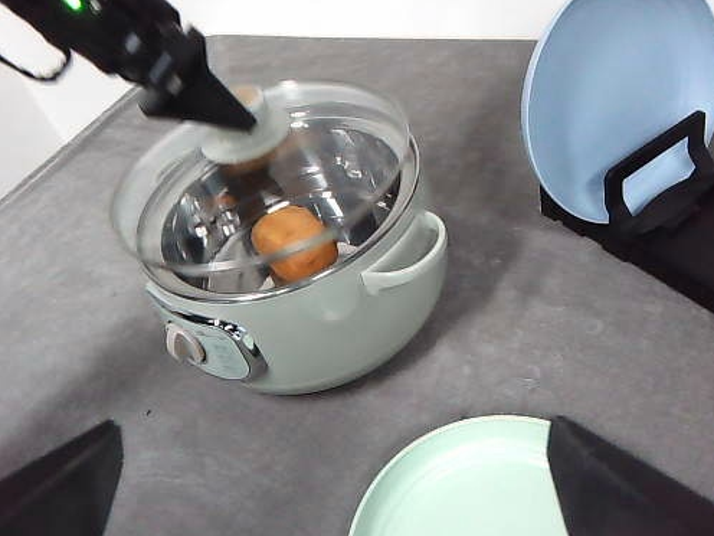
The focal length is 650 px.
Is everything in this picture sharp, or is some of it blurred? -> Partly blurred by motion
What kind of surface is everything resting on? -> Things are resting on a mottled grey tabletop.
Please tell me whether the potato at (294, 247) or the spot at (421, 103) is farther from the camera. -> Of the potato at (294, 247) and the spot at (421, 103), the one sitting further away is the spot at (421, 103).
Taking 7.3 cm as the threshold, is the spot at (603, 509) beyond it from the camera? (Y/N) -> Y
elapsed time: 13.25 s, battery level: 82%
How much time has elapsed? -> The elapsed time is 13.25 s.
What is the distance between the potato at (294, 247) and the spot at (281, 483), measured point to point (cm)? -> Straight-line distance, the potato at (294, 247) to the spot at (281, 483): 18.3 cm.
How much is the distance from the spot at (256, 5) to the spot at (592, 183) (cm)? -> The spot at (256, 5) and the spot at (592, 183) sit about 67.7 cm from each other.
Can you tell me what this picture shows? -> A black robot gripper holds a clear lid over a pale green electric pot with a lumpy orange-brown item inside, with a green plate and an upright blue plate nearby.
